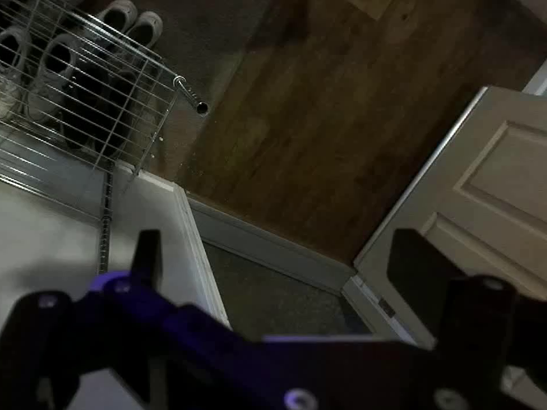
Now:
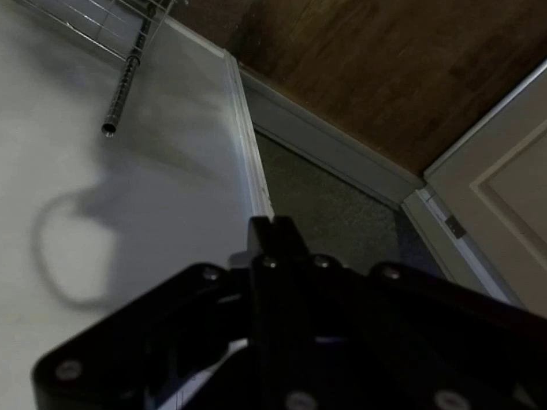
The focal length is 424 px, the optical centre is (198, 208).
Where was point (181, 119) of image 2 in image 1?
hidden
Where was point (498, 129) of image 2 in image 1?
[402, 221]
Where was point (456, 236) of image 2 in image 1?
[389, 315]
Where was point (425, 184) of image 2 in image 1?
[356, 272]
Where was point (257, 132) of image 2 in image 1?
[209, 245]
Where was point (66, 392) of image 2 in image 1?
on the gripper
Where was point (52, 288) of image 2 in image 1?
out of view
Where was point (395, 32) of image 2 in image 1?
[307, 156]
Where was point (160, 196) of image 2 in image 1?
hidden
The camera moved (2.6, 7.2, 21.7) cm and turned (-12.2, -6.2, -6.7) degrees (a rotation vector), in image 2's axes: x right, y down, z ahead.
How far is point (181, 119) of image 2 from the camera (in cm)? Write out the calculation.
In image 1: hidden, so can't triangulate
Estimated depth ≈ 85.0 cm
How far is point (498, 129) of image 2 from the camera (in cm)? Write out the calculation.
In image 1: (402, 221)
Lens distortion: small
With the camera's turn undone = (402, 221) rotated by (12.2, 6.2, 6.7) degrees = (467, 157)
Shift in x = 467 - 498 = -31 px
Pixels from centre = 467 - 198 = 269 px
Depth = (focal length × move right - pixels from centre × move ahead) / shift = (424 × 2.6 - 269 × 21.7) / (-31) = (1102.4 - 5837.3) / (-31) = -4734.9 / (-31) = 152.7 cm
